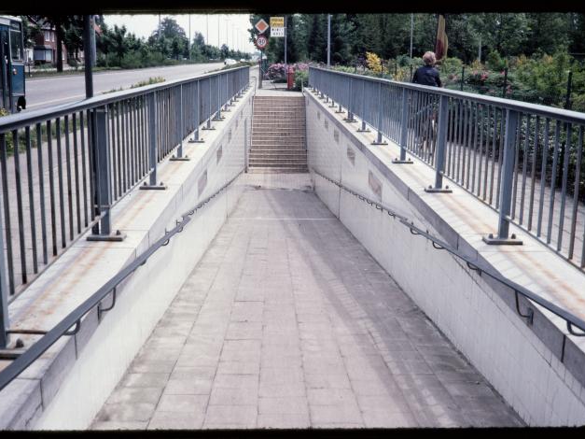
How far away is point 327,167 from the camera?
15514 mm

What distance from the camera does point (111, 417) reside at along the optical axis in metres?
3.81

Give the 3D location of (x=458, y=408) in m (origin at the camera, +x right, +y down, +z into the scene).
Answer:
(1.00, 1.14, 4.16)

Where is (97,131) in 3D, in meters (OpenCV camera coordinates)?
(-1.30, -0.59, 4.59)

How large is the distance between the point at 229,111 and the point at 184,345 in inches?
451

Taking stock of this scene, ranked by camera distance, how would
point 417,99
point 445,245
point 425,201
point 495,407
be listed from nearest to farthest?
1. point 495,407
2. point 445,245
3. point 425,201
4. point 417,99

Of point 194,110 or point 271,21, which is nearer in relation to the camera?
point 194,110

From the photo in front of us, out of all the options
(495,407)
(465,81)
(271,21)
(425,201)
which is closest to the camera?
(495,407)

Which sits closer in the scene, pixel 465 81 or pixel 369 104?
pixel 369 104

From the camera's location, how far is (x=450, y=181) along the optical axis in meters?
6.81

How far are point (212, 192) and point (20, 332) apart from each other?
691 cm

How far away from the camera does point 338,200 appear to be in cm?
1334

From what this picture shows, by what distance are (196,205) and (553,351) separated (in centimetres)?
521

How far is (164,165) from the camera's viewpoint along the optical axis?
7.88 meters

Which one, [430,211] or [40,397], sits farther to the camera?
[430,211]

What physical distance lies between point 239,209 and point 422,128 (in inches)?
264

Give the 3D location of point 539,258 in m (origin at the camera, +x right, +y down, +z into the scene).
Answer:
(1.64, 0.26, 4.61)

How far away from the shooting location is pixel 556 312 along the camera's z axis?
3280 millimetres

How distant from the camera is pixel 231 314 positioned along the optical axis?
234 inches

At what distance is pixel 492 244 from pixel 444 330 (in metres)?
1.00

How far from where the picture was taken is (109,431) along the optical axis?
2.14 m

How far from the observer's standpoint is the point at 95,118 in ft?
14.9

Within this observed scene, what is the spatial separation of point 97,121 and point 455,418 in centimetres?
296
